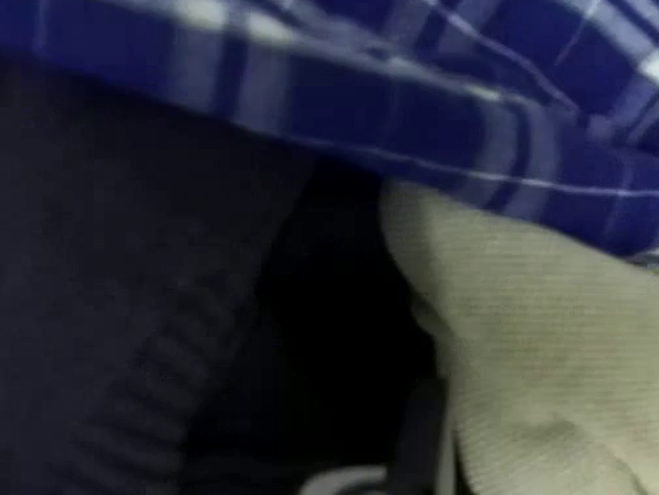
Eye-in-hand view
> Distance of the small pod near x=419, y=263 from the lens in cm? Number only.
No small pod in this image.
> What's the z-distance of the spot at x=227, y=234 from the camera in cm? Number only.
21.6
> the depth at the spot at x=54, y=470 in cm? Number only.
20.5
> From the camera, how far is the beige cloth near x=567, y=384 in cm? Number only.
24.8
